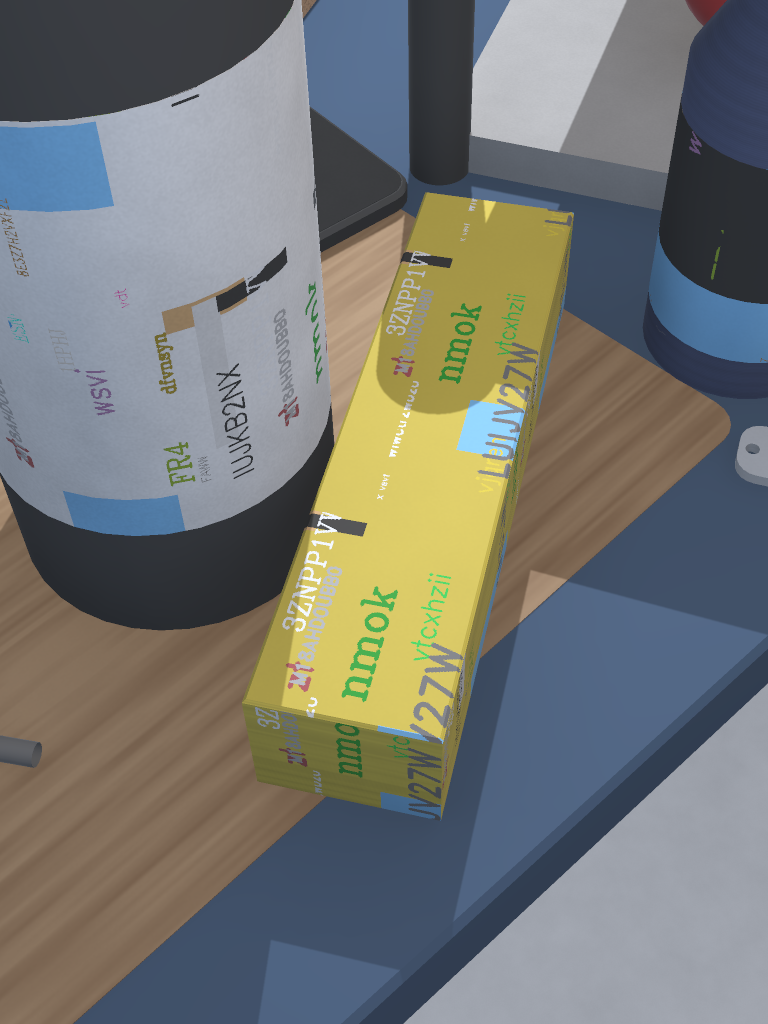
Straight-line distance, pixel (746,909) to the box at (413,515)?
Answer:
Looks like 94.2 cm.
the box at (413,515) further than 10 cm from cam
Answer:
Yes.
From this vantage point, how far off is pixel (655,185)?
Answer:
It's about 44.9 cm away.
